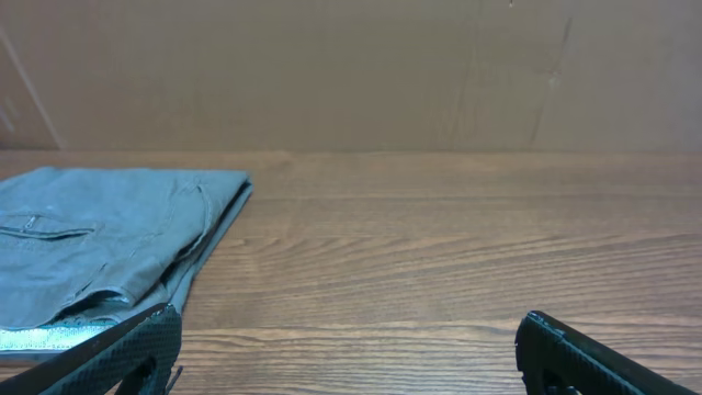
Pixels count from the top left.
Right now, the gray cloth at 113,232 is thirty-four centimetres from the gripper tips.
